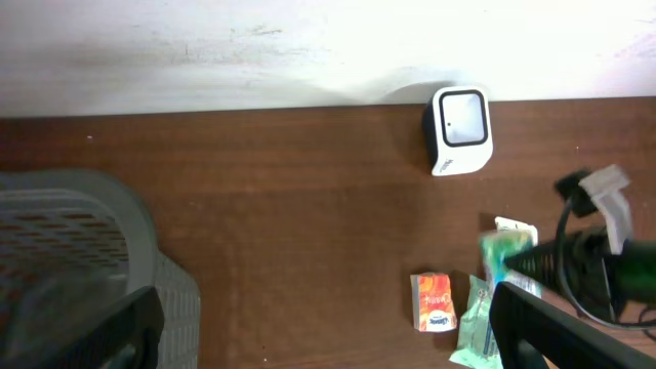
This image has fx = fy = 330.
(1) Depth of the spot at pixel (43, 21) from the viewer?
a. 62.9 centimeters b. 39.0 centimeters
Solution: b. 39.0 centimeters
(2) Give me the direct distance from the spot at pixel (406, 14) to the spot at pixel (27, 91).
a. 94.3 centimeters b. 56.9 centimeters c. 34.4 centimeters d. 20.7 centimeters
Solution: b. 56.9 centimeters
(3) Distance of the spot at pixel (110, 90) from the lens?
a. 51.4 centimeters b. 94.4 centimeters
Solution: a. 51.4 centimeters
